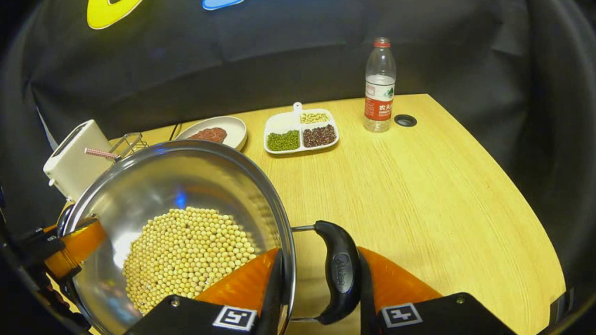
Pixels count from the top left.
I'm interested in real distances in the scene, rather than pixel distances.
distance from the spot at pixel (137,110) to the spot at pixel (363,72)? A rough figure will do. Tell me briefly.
It's about 28 inches.
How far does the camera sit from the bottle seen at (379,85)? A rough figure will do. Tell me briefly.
That's 15 inches.
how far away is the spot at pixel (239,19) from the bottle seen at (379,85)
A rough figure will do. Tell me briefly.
Approximately 15 inches.
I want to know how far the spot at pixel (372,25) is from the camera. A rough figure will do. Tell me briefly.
I'd say 17 inches.
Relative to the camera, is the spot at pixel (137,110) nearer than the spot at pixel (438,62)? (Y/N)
N
